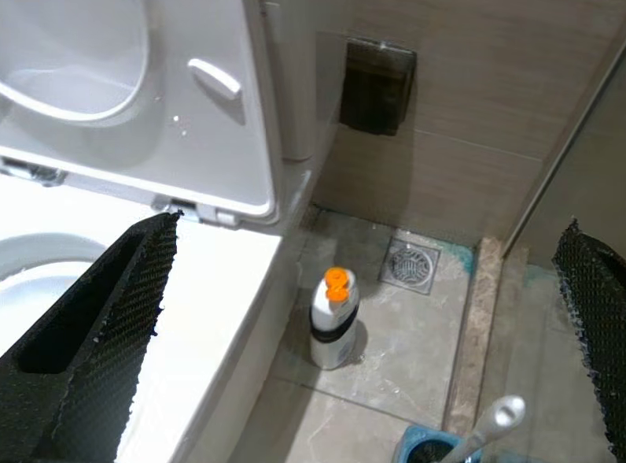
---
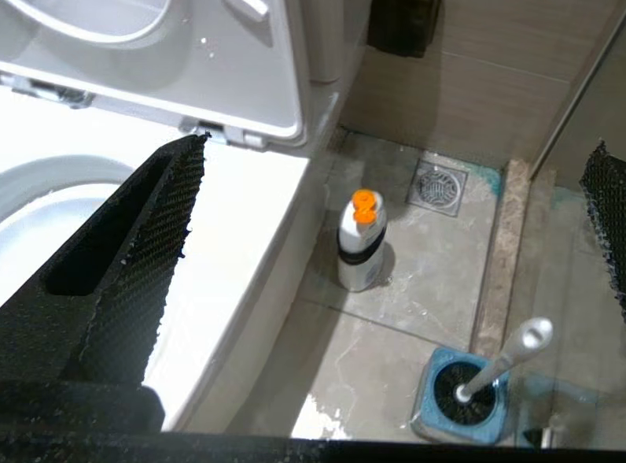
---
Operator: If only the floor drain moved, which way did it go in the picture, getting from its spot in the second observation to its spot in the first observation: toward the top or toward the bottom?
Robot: toward the bottom
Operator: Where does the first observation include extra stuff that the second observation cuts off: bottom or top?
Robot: top
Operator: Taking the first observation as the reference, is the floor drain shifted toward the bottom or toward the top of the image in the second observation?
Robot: toward the top
